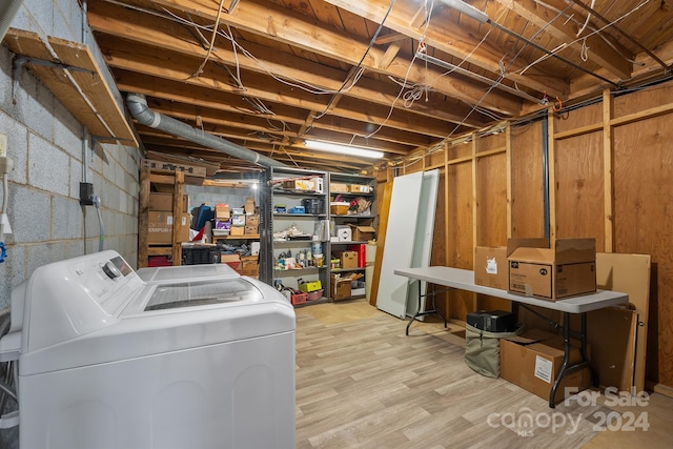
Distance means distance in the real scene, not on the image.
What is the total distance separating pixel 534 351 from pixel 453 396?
2.20ft

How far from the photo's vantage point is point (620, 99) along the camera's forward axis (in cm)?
223

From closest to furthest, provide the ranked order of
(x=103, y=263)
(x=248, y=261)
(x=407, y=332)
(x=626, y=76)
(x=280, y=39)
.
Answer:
(x=103, y=263) < (x=280, y=39) < (x=626, y=76) < (x=407, y=332) < (x=248, y=261)

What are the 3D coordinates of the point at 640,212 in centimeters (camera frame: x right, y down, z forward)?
(230, -9, 212)

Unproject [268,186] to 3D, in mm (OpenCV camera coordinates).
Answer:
(-1041, -581, 4312)

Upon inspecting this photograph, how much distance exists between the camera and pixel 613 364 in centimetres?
207

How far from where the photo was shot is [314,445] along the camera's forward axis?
1.55m

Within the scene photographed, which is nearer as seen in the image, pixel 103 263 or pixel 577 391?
pixel 103 263

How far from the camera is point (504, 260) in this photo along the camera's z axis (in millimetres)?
2072

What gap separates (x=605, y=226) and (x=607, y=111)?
91cm

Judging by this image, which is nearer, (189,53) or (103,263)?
(103,263)

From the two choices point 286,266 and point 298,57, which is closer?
point 298,57

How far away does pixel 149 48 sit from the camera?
1.99 metres

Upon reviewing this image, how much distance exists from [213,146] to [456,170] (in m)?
2.95

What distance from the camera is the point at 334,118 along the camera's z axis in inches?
128

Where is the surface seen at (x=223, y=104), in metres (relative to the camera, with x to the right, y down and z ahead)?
(-1.03, -1.10, 2.57)

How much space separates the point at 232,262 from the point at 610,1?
432 centimetres

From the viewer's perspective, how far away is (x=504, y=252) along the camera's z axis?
2.06 meters

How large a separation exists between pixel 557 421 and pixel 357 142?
3.37 metres

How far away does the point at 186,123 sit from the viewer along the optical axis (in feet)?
10.2

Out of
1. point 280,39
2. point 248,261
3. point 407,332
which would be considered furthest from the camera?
point 248,261

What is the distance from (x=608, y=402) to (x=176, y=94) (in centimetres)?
400

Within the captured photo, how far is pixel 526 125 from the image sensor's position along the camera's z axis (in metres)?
2.84
